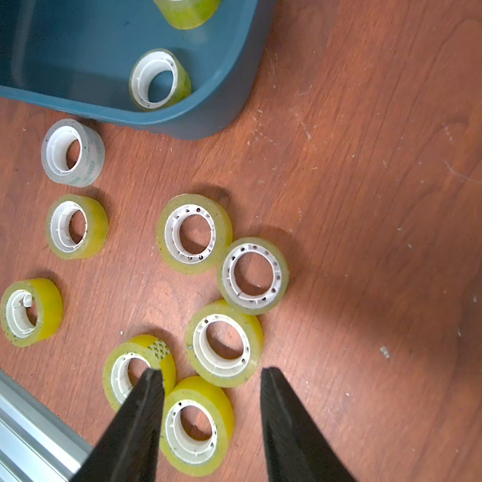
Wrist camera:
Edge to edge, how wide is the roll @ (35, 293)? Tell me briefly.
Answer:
Just about 5.1 centimeters.
